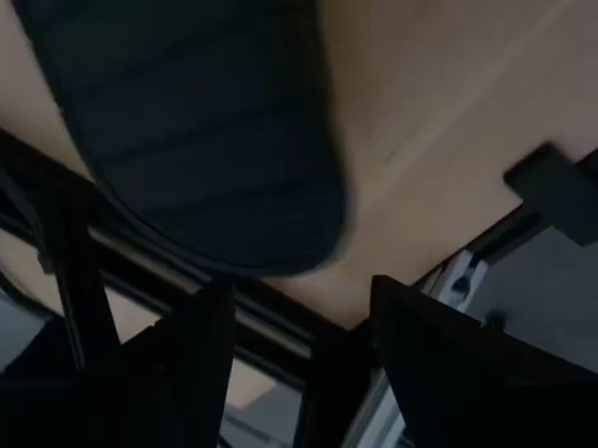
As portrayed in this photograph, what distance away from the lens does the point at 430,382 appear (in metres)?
0.077

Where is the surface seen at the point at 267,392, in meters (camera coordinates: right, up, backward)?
(-0.030, -0.154, -0.364)

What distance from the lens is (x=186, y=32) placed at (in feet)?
0.391

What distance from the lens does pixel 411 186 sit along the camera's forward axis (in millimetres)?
221

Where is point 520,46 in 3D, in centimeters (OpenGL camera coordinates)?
(9.1, 7.3, -17.4)

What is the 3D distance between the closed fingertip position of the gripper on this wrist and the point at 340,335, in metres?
0.201

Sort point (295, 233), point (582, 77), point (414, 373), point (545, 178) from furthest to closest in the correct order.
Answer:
1. point (545, 178)
2. point (582, 77)
3. point (295, 233)
4. point (414, 373)

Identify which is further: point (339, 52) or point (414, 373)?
point (339, 52)

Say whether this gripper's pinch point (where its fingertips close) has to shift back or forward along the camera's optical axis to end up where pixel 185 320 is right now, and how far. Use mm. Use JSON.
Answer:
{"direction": "back", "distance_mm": 34}

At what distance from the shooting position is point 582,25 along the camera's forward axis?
16.6 cm

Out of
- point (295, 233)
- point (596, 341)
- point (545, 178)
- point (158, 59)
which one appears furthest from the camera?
point (596, 341)

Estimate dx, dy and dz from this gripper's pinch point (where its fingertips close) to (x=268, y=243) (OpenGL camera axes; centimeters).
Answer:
(-1.3, 1.3, -4.6)

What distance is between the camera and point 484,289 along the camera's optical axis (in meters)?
0.256

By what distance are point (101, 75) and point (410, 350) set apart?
5.23 inches

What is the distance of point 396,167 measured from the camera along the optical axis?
21.6cm

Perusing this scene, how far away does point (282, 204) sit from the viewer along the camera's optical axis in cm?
14.3

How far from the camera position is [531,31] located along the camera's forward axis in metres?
0.170

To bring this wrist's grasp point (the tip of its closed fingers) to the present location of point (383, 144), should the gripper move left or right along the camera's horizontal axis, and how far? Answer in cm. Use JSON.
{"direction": "right", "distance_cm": 4.1}

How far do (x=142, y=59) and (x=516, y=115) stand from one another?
6.37 inches

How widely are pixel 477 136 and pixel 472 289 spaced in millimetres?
94

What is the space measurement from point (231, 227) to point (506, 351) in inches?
4.27

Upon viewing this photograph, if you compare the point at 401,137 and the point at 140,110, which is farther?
the point at 401,137

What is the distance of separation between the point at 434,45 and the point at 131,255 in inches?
8.74

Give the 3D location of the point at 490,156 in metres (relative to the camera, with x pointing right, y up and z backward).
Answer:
(0.093, 0.033, -0.204)

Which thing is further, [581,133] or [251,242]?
[581,133]

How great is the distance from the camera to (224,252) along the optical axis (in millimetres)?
163
